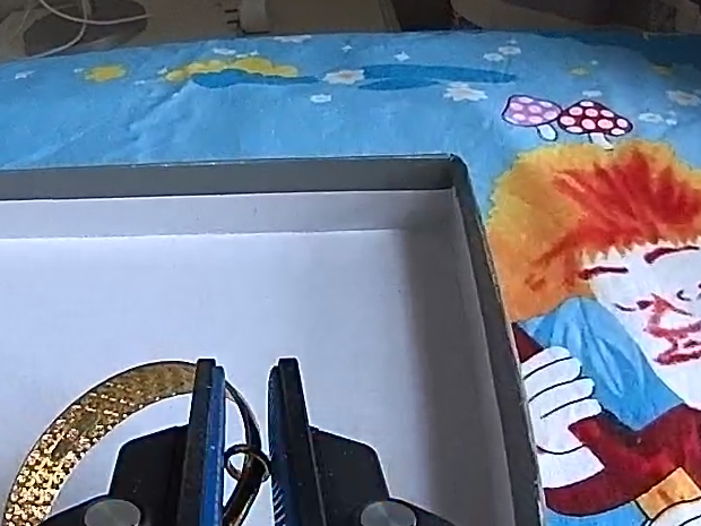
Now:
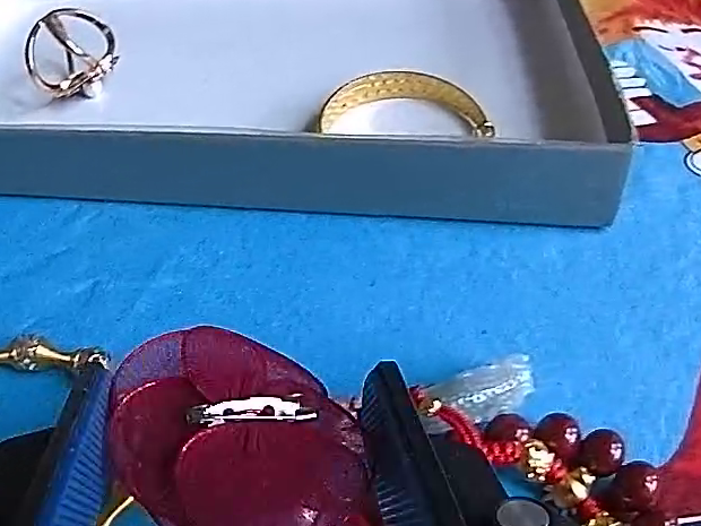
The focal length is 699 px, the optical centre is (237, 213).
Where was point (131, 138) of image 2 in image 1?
out of view
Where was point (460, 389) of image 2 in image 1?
out of view
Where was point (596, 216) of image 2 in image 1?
out of view
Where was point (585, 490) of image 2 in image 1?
out of view
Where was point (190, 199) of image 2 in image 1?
out of view
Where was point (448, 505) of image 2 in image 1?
on the gripper
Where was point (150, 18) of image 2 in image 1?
out of view
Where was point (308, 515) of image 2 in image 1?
out of view
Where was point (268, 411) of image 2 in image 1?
out of view
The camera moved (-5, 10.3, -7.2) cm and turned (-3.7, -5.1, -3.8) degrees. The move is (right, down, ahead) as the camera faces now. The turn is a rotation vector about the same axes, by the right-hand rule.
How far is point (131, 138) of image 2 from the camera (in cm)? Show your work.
Match in image 1: out of view, so can't triangulate
Depth by eye ≈ 20.9 cm
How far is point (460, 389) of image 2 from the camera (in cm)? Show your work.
Match in image 1: out of view, so can't triangulate
Depth by eye ≈ 14.4 cm
